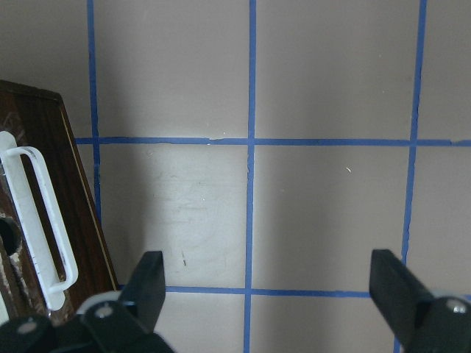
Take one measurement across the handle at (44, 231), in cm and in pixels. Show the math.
True size ≈ 16.1 cm
Endpoints: (18, 147), (63, 290)
Size in pixels = sqrt((63 - 18)^2 + (290 - 147)^2) = 150 px
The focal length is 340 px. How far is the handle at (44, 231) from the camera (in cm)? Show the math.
Depth = focal length * true size / size in pixels = 340 * 16.1 / 150 = 36.5 cm
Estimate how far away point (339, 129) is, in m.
0.51
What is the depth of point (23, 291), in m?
0.34
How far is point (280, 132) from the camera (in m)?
0.51
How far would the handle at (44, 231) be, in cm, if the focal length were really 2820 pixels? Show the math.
Depth = focal length * true size / size in pixels = 2820 * 16.1 / 150 = 302.7 cm
